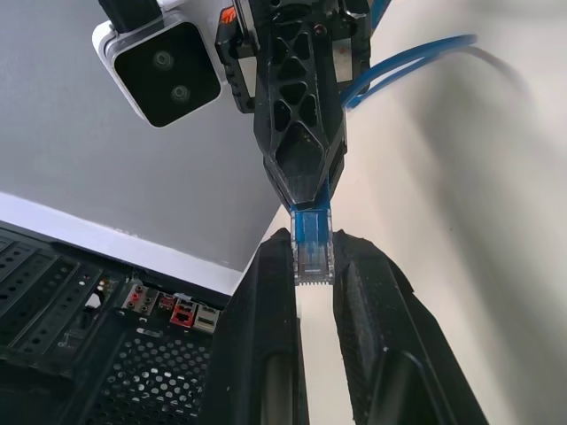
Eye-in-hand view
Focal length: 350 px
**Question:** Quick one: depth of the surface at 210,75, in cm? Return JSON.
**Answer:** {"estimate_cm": 16.4}

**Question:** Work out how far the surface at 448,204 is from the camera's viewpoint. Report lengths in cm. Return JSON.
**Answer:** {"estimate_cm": 20.2}

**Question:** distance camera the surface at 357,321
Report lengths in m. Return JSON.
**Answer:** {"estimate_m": 0.072}

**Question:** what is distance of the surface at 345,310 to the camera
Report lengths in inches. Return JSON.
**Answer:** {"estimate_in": 3.2}

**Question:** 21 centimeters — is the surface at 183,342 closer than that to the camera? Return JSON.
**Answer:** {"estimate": false}

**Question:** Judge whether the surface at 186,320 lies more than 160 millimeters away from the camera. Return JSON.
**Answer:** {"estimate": true}

